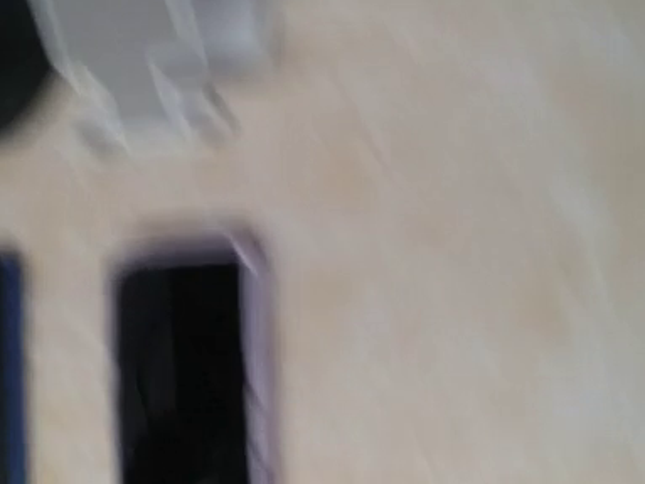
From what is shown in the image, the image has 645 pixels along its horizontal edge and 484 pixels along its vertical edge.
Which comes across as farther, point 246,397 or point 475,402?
point 246,397

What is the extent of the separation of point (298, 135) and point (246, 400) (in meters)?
0.106

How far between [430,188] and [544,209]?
43mm

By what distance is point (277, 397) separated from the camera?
0.336m

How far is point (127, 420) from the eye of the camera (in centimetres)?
35.9

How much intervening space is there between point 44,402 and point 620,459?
26.3cm

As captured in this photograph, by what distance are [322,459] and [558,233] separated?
0.406 feet

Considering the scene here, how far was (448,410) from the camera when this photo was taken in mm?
305

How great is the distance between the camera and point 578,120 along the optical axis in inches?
11.42

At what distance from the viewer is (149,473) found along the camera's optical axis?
352 mm

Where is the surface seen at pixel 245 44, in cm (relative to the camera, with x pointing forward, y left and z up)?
(35.6, 3.2, 8.3)

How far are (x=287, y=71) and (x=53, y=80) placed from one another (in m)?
0.129

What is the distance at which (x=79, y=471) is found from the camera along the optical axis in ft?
1.262

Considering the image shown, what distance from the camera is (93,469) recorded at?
1.248 ft

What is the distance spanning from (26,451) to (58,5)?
21.5cm

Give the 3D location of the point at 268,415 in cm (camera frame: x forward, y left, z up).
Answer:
(33.1, 2.1, -6.8)

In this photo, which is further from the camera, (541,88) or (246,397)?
(246,397)

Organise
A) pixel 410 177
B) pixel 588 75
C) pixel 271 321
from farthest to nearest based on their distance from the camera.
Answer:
1. pixel 271 321
2. pixel 410 177
3. pixel 588 75

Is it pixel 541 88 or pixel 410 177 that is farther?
pixel 410 177

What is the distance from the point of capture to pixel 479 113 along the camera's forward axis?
307 mm

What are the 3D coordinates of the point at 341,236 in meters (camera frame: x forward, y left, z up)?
(0.329, -0.007, 0.002)

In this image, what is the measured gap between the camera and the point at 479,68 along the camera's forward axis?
1.011ft

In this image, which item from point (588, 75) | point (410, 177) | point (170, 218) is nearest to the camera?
point (588, 75)
